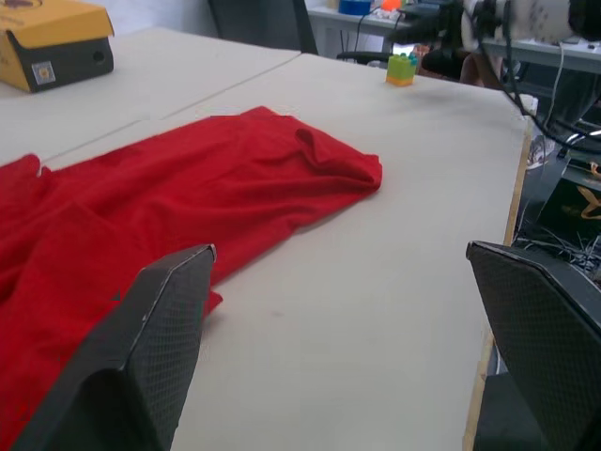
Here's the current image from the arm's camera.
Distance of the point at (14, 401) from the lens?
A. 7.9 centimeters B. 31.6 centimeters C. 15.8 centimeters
C
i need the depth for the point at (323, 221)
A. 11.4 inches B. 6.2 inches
A
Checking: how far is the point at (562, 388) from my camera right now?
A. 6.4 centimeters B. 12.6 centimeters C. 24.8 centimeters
A
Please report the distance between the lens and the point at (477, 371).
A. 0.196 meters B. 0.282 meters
A
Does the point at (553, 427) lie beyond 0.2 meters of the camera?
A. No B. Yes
A
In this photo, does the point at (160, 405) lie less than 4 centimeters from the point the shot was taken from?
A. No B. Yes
A
